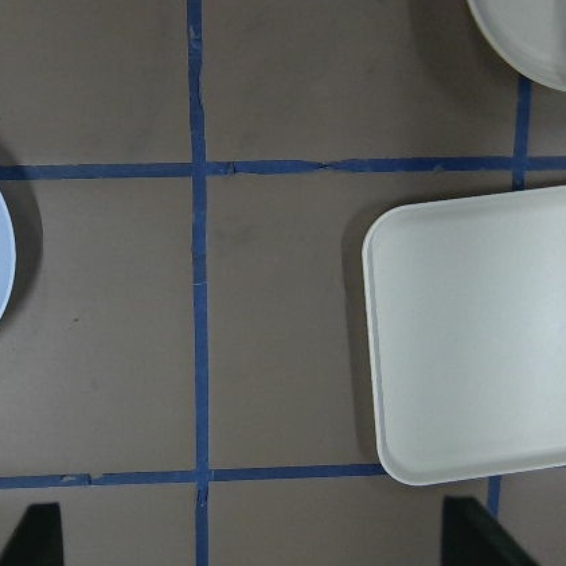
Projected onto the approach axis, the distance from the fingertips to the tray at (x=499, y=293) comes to 13 in.
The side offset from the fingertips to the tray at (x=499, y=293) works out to 8 in to the right.
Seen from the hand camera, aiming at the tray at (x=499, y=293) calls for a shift up.
